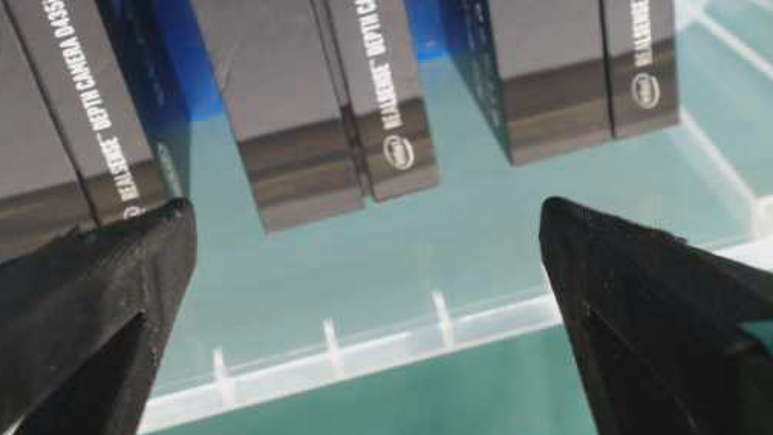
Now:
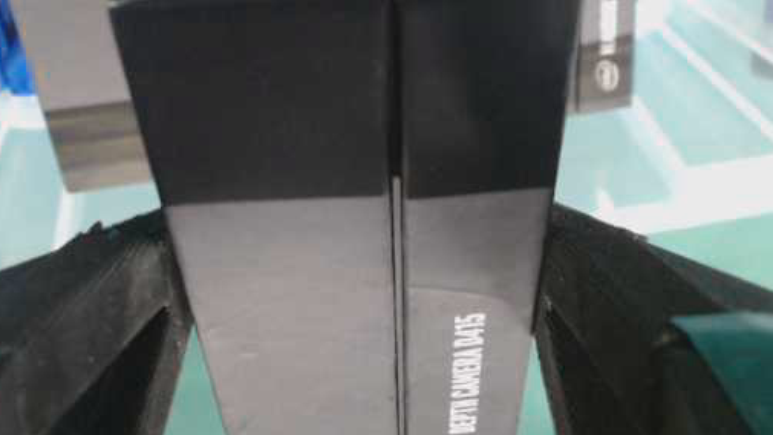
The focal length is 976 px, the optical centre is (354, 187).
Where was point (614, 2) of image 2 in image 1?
[645, 2]
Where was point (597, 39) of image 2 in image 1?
[630, 47]
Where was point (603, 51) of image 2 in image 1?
[639, 61]
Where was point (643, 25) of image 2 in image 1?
[681, 18]
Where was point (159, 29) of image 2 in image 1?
out of view
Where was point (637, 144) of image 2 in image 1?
[691, 168]
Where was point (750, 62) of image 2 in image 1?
out of view
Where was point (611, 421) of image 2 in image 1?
on the gripper
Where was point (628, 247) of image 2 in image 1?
on the gripper
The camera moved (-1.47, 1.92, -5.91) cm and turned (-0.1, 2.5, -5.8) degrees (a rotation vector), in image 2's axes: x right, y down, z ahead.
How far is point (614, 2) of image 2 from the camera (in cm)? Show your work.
Same point in image 1: (645, 2)
Lens distortion: small
With the camera's turn undone = (645, 2) rotated by (0.1, -2.5, 5.8) degrees = (616, 30)
Parallax in y = 30 - 2 = 28 px
Pixels from centre = 30 - 187 = -157 px
Depth = (focal length * move down - pixels from centre * move ahead) / parallax = (976 * 1.92 - (-157) * (-5.91)) / 28 = (1873.92 - 927.87) / 28 = 946.05 / 28 = 33.8 cm
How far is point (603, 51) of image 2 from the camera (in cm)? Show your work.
Same point in image 1: (639, 61)
Lens distortion: small
With the camera's turn undone = (639, 61) rotated by (0.1, -2.5, 5.8) degrees = (605, 88)
Parallax in y = 88 - 51 = 37 px
Pixels from centre = 88 - 187 = -99 px
Depth = (focal length * move down - pixels from centre * move ahead) / parallax = (976 * 1.92 - (-99) * (-5.91)) / 37 = (1873.92 - 585.09) / 37 = 1288.83 / 37 = 34.8 cm
